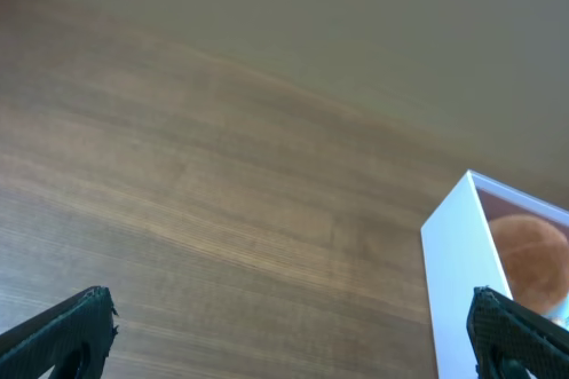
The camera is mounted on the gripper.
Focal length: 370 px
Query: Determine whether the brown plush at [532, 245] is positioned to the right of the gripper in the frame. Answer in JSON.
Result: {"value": true}
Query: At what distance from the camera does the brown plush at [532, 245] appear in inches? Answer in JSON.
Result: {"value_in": 13.2}
